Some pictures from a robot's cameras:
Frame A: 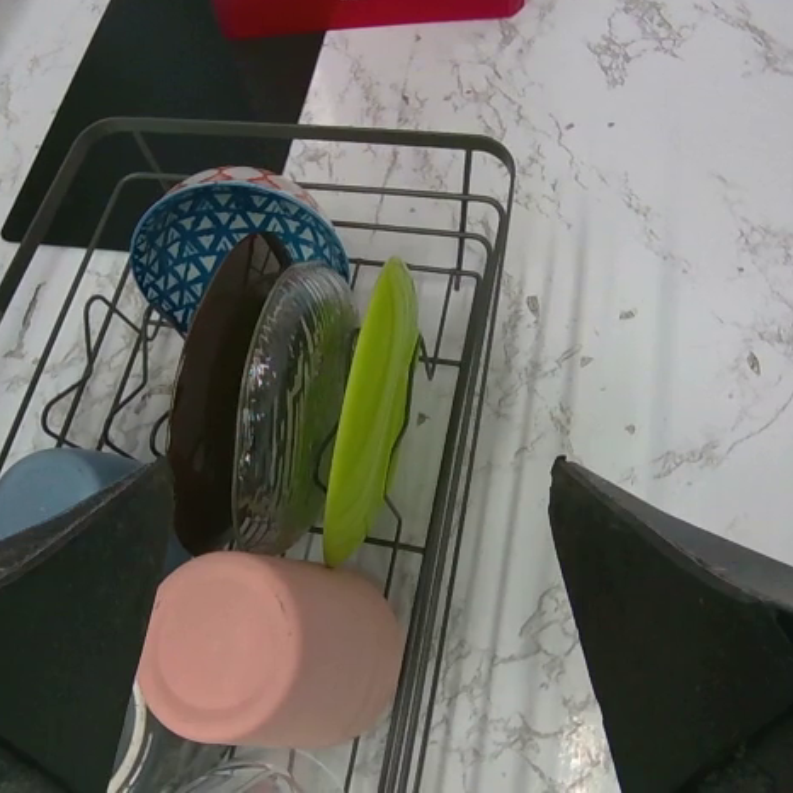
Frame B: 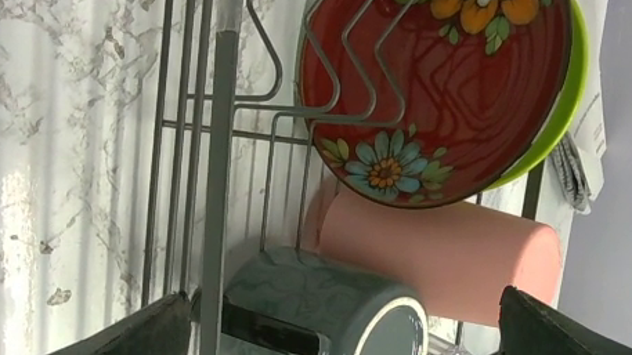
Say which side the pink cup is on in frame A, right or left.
left
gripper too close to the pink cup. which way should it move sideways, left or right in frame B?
left
